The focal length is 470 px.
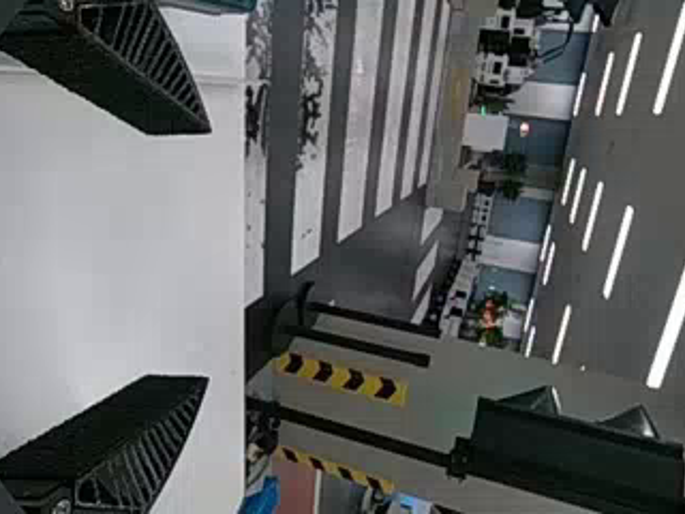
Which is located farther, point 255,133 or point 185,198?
point 255,133

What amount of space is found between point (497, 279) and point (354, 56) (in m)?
13.029

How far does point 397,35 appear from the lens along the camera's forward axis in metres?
3.787

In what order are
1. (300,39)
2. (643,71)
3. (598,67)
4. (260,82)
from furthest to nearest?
(598,67) → (643,71) → (300,39) → (260,82)

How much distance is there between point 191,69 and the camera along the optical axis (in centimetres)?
54.8

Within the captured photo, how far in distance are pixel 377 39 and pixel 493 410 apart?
9.021 ft

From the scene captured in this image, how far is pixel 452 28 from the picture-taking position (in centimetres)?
590.3

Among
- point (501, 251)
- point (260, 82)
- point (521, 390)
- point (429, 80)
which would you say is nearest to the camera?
point (260, 82)

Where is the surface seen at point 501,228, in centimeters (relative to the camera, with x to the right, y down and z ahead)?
(514.1, -93.2, 1462.4)

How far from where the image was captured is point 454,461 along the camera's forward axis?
164.8 cm

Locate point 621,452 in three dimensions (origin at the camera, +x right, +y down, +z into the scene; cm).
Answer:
(97.9, 68.9, 155.4)

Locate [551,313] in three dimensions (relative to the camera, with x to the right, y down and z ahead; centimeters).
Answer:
(460.8, 125.4, 993.6)

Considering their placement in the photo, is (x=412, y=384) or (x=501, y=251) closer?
(x=412, y=384)

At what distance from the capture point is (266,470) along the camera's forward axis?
113.97 inches

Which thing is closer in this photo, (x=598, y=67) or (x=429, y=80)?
(x=429, y=80)

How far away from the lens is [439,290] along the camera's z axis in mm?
10572

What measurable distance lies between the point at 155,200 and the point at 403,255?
5441 mm

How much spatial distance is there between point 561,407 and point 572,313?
19.606ft

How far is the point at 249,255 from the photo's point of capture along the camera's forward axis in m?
2.283

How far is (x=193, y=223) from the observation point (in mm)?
610

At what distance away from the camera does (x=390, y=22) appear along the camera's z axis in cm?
356.8

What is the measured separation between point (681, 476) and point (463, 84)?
258.06 inches

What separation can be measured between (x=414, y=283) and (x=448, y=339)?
3.997m
